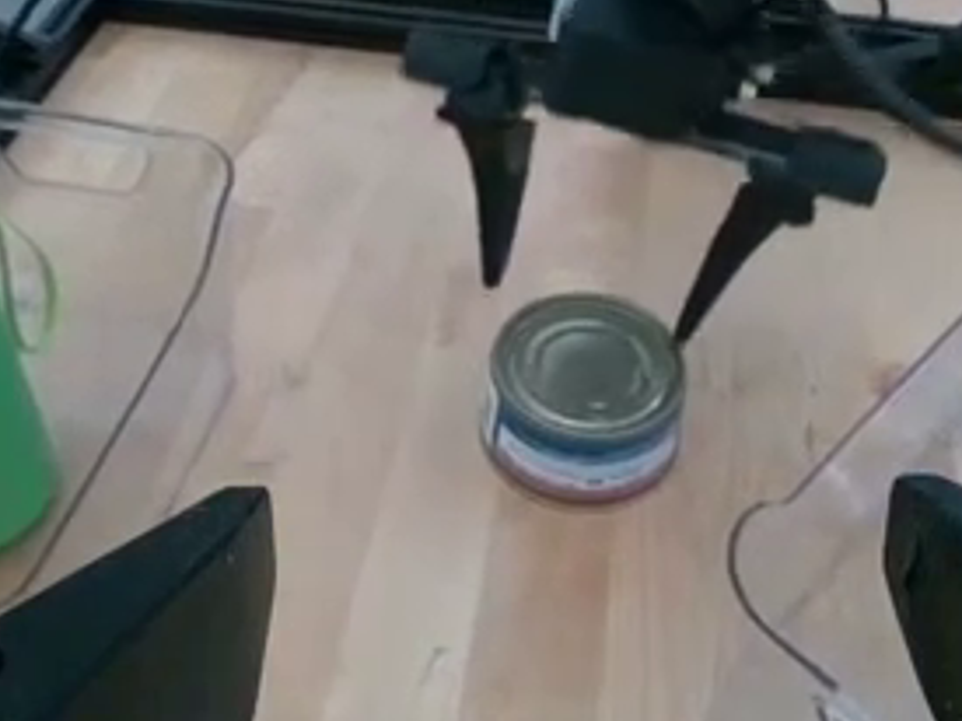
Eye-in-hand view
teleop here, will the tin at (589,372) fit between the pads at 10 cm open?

yes

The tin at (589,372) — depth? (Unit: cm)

~45.2 cm

